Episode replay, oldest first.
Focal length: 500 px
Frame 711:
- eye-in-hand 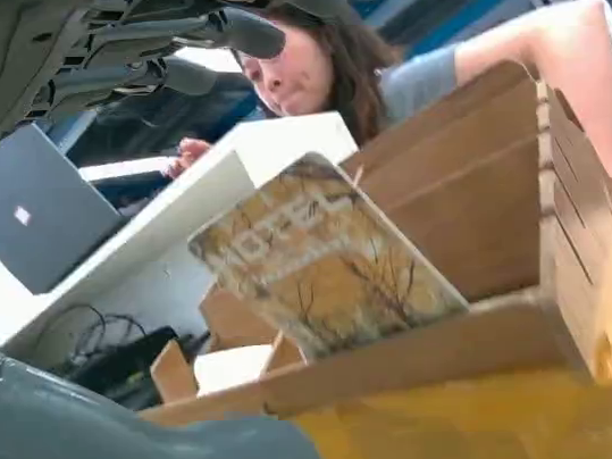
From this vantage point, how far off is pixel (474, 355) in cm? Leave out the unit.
11.1

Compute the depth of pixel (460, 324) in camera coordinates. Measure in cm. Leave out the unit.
11.0

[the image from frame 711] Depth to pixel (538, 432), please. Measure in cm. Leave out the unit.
10.9

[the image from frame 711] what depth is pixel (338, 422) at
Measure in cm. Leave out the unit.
13.5

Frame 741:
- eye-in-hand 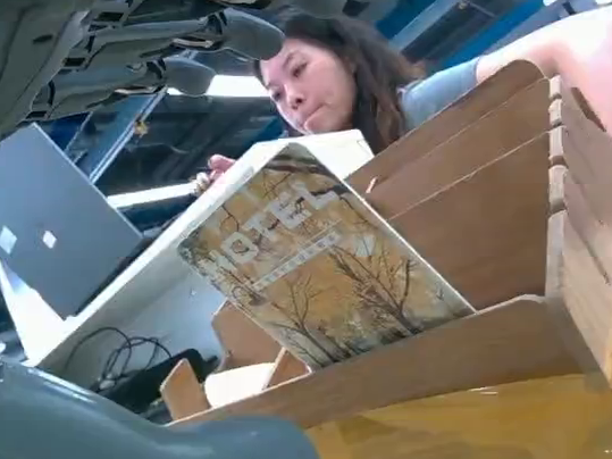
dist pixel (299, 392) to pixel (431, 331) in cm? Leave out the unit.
4.2

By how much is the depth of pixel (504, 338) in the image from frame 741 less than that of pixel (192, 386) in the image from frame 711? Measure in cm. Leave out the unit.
12.3

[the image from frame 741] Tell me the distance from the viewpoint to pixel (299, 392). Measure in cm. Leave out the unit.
13.1

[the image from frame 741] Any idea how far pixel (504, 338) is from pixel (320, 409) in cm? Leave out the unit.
5.2

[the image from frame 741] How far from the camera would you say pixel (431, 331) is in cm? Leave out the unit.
10.8

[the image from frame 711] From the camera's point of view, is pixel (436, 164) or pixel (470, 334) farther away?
pixel (436, 164)

